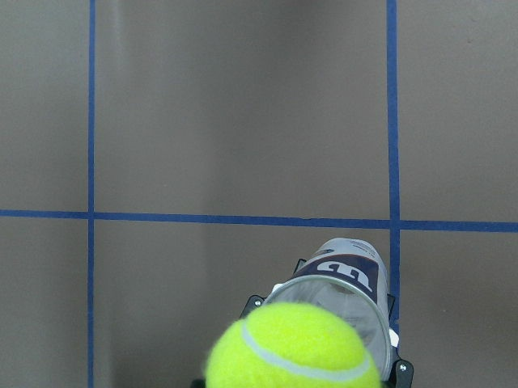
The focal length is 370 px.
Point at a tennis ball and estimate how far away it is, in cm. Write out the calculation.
Pixel: (294, 345)
Opposite edges: (215, 345), (363, 345)
Size in pixels = 363 - 215 = 148 px
Physical size ~ 5.1 cm
Distance from the camera = focal length * physical size / size in pixels = 370 * 5.1 / 148 = 12.7 cm
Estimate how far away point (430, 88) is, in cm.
38.5
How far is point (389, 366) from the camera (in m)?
0.18
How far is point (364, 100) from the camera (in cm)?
40.6
